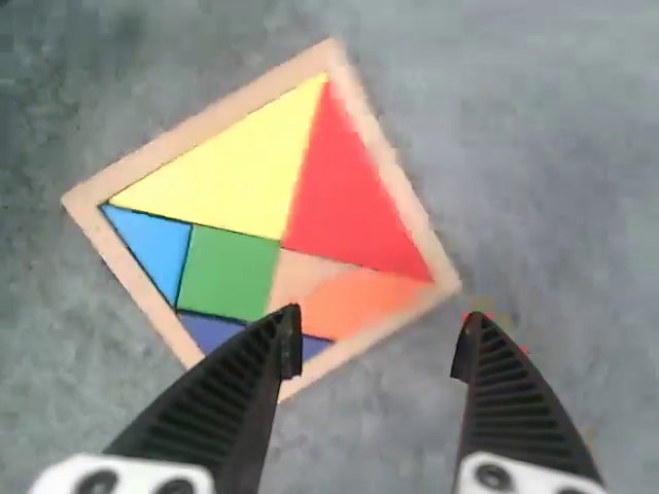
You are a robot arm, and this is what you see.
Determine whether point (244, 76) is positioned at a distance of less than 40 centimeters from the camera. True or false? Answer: true
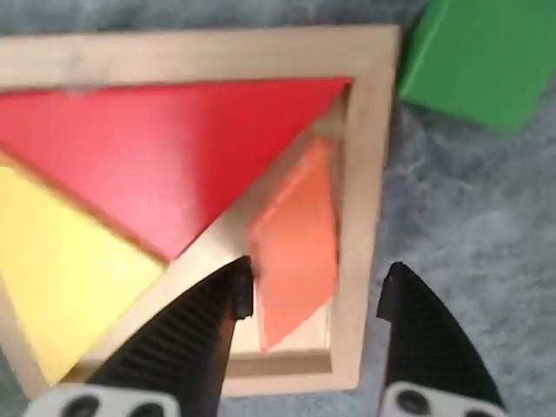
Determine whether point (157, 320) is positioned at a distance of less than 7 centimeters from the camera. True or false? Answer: false
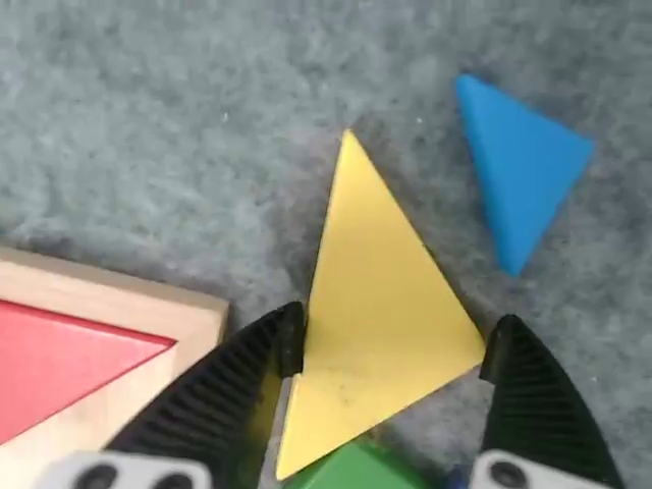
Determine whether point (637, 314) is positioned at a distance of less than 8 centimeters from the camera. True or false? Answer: false
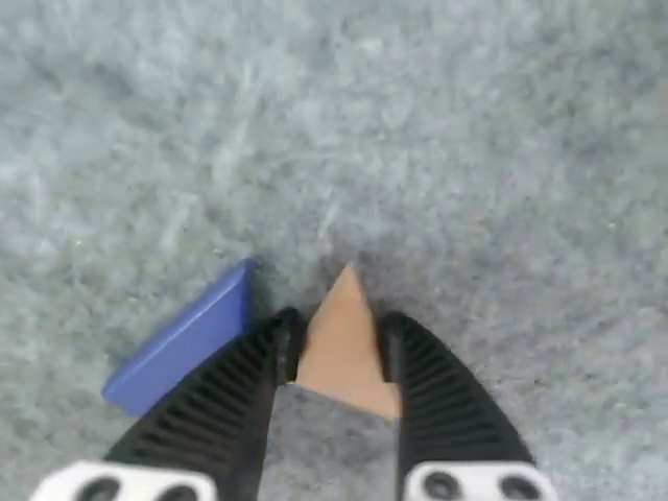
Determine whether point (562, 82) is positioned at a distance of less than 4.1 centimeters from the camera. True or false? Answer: false
